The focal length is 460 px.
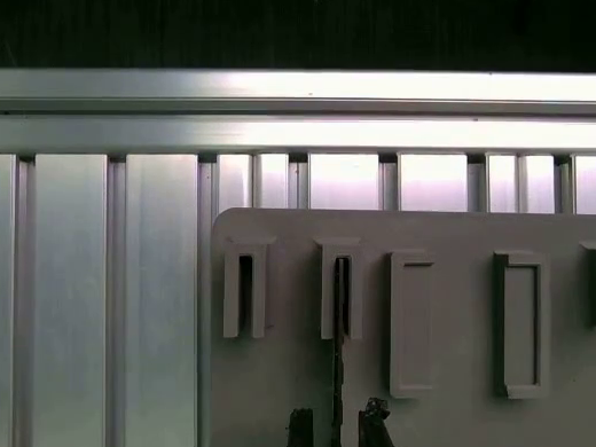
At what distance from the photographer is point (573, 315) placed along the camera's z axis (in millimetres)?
193

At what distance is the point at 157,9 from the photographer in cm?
98.5

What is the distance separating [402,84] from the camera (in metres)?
0.20

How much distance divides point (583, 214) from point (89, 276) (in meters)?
0.22

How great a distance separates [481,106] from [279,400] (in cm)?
15.6

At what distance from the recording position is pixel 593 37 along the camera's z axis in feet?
3.31

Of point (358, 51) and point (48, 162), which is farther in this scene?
point (358, 51)

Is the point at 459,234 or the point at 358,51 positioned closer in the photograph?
the point at 459,234

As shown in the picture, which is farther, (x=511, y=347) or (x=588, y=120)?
(x=588, y=120)

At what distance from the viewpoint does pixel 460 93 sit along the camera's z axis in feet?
0.66

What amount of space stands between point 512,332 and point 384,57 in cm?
91.9

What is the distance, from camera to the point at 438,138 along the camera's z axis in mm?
201

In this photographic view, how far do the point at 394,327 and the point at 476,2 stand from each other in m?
1.05

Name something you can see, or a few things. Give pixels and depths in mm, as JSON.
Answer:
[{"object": "grey holder plate", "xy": [282, 386], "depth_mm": 190}]

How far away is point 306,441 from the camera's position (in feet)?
0.43

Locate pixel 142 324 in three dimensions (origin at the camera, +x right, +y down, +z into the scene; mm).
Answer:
(-67, 44, 194)

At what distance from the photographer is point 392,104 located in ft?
0.66

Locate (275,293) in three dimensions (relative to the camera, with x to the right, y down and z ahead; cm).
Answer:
(-0.9, 3.0, 19.1)
